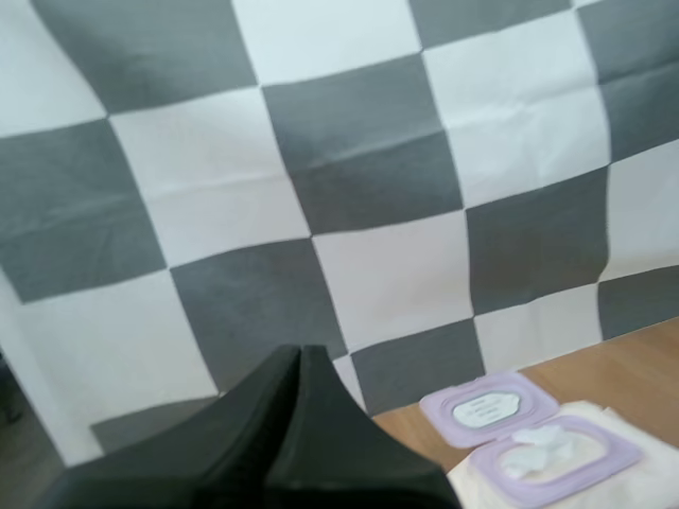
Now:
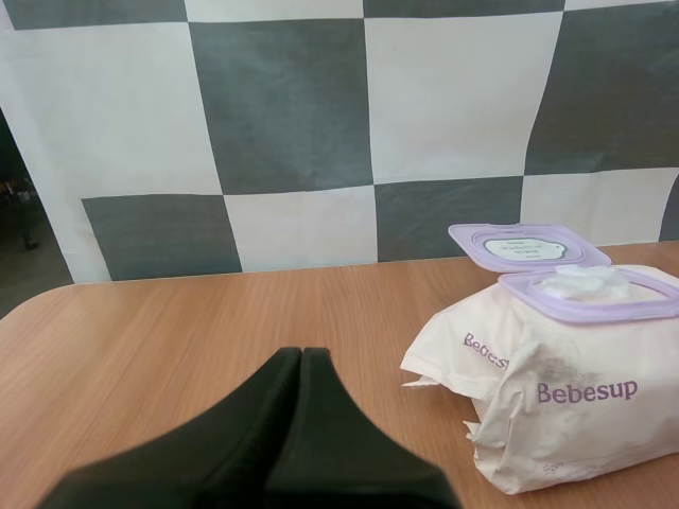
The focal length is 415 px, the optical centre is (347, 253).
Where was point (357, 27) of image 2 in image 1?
[307, 244]
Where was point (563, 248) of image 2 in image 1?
[518, 398]
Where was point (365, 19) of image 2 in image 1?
[313, 237]
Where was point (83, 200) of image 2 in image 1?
[91, 426]
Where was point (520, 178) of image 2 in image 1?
[471, 320]
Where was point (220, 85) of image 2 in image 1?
[201, 307]
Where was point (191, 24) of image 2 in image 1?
[172, 269]
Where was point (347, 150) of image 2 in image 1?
[319, 332]
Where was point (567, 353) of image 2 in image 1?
out of view
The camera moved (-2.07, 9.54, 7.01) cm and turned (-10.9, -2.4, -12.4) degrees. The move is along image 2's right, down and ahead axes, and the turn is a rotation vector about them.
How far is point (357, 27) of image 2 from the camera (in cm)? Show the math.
Match in image 1: (307, 244)
Lens distortion: small
Corrected for the turn = (307, 244) rotated by (10.9, 2.4, 12.4) degrees = (335, 158)
Parallax in y = 158 - 27 = 131 px
Pixels from centre = 158 - 253 = -95 px
Depth = (focal length × move down - pixels from centre × move ahead) / parallax = (415 × 9.54 - (-95) × 7.01) / 131 = (3959.1 - (-665.95)) / 131 = 4625.05 / 131 = 35.3 cm
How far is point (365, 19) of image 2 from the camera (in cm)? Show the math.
Match in image 1: (313, 237)
Lens distortion: small
Corrected for the turn = (313, 237) rotated by (10.9, 2.4, 12.4) degrees = (343, 152)
Parallax in y = 152 - 19 = 133 px
Pixels from centre = 152 - 253 = -101 px
Depth = (focal length × move down - pixels from centre × move ahead) / parallax = (415 × 9.54 - (-101) × 7.01) / 133 = (3959.1 - (-708.01)) / 133 = 4667.11 / 133 = 35.1 cm
